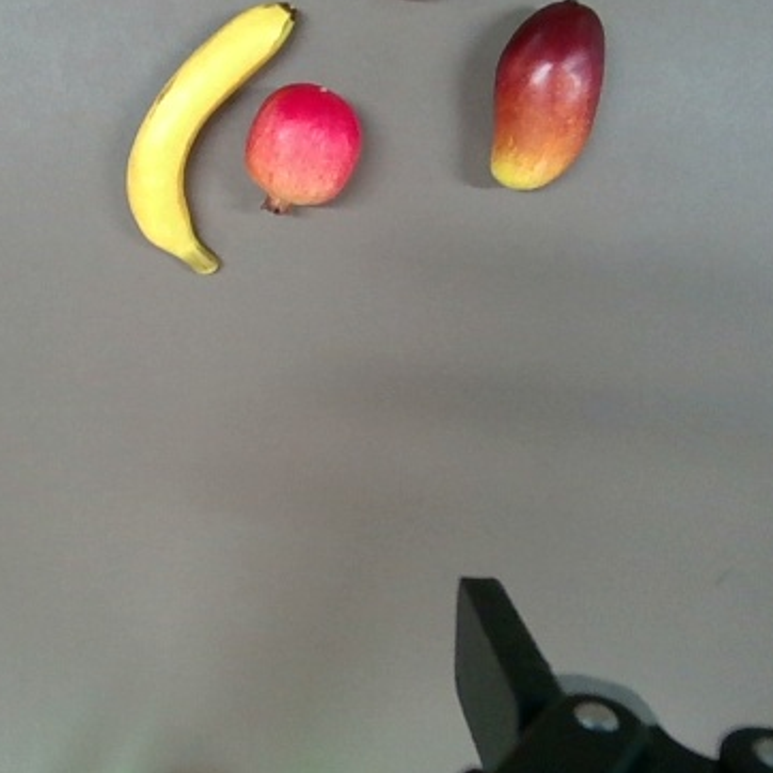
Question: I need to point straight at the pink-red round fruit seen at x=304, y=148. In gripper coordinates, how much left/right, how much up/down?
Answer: The alignment correction needed for the pink-red round fruit seen at x=304, y=148 in gripper coordinates is 3.4 cm right and 13.0 cm up.

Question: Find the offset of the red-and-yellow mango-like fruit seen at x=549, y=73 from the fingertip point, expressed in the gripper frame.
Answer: 18.7 cm right, 17.7 cm up and 36.7 cm forward, gripper frame.

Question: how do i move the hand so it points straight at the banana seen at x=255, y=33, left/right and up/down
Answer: Move the gripper 0.3 cm right and 20.8 cm up.

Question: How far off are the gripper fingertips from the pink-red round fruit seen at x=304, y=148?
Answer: 39.0 cm in a straight line.

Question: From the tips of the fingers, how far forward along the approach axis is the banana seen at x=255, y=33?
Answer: Roughly 39.7 cm.

